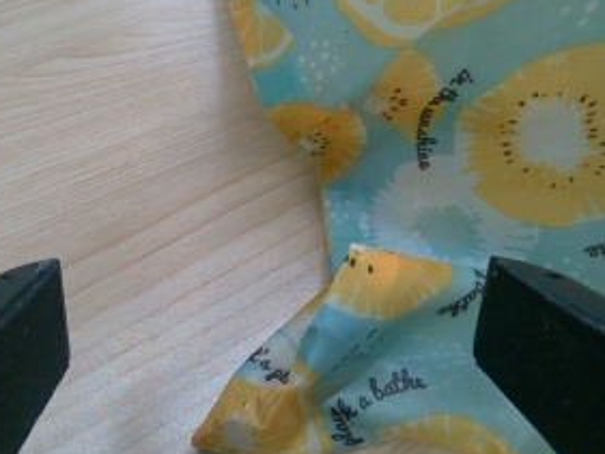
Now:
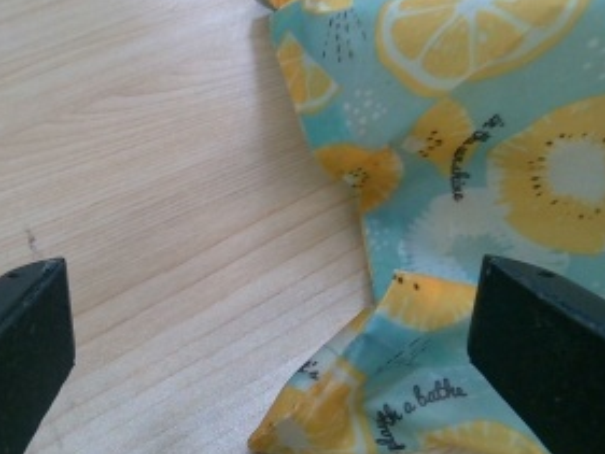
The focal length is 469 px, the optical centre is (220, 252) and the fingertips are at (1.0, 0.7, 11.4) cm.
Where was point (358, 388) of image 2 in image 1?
[311, 387]
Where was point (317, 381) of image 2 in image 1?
[268, 372]
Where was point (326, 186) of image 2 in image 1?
[287, 155]
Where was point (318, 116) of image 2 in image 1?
[271, 72]
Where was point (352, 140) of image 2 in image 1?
[307, 99]
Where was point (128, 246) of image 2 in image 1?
[70, 219]
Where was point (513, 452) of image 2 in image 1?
[475, 447]
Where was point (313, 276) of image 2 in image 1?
[269, 252]
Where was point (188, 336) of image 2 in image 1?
[131, 317]
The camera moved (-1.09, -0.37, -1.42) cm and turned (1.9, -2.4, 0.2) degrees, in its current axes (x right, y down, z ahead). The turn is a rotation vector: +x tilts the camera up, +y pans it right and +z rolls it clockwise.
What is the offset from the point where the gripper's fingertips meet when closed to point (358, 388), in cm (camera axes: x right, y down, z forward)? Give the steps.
In image 1: (311, 387)
Lens distortion: small
With the camera's turn undone = (311, 387) rotated by (-1.9, 2.4, -0.2) degrees = (333, 405)
Disparity in x = 333 - 358 = -25 px
Pixels from centre = 333 - 220 = 113 px
Depth = (focal length * move right - pixels from centre * move ahead) / disparity = (469 * (-1.09) - 113 * (-1.42)) / (-25) = (-511.21 - (-160.46)) / (-25) = -350.75 / (-25) = 14.0 cm
Right of the camera = (x - centre x) * depth / focal length = (358 - 220) * 14.0 / 469 = 4.1 cm
Down from the camera = (y - centre y) * depth / focal length = (388 - 252) * 14.0 / 469 = 4.1 cm
From the fingertips = (right, down, depth) - fingertips = (4.1, 4.1, 14.0) - (1.0, 0.7, 11.4) = (3.1, 3.4, 2.6) cm
Between the fingers? no
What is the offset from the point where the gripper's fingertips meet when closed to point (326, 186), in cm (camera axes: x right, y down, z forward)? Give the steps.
In image 1: (287, 155)
Lens distortion: small
With the camera's turn undone = (287, 155) rotated by (-1.9, 2.4, -0.2) degrees = (306, 170)
Disparity in x = 306 - 326 = -20 px
Pixels from centre = 306 - 220 = 86 px
Depth = (focal length * move right - pixels from centre * move ahead) / disparity = (469 * (-1.09) - 86 * (-1.42)) / (-20) = (-511.21 - (-122.12)) / (-20) = -389.09 / (-20) = 19.5 cm
Right of the camera = (x - centre x) * depth / focal length = (326 - 220) * 19.5 / 469 = 4.4 cm
Down from the camera = (y - centre y) * depth / focal length = (186 - 252) * 19.5 / 469 = -2.7 cm
From the fingertips = (right, down, depth) - fingertips = (4.4, -2.7, 19.5) - (1.0, 0.7, 11.4) = (3.4, -3.4, 8.1) cm
Between the fingers? no
